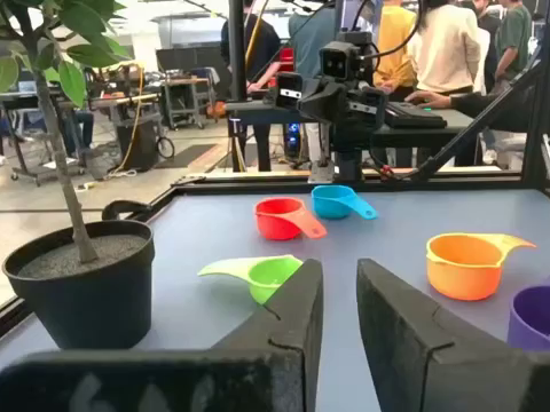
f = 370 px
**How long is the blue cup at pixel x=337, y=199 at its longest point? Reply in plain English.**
The actual length of the blue cup at pixel x=337, y=199 is close to 9.5 centimetres.

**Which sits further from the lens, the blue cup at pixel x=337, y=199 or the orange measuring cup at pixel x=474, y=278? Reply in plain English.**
Comparing the blue cup at pixel x=337, y=199 and the orange measuring cup at pixel x=474, y=278, the more distant object is the blue cup.

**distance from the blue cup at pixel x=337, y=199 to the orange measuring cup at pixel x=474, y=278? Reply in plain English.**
The distance from the blue cup at pixel x=337, y=199 to the orange measuring cup at pixel x=474, y=278 is 28.6 centimetres.

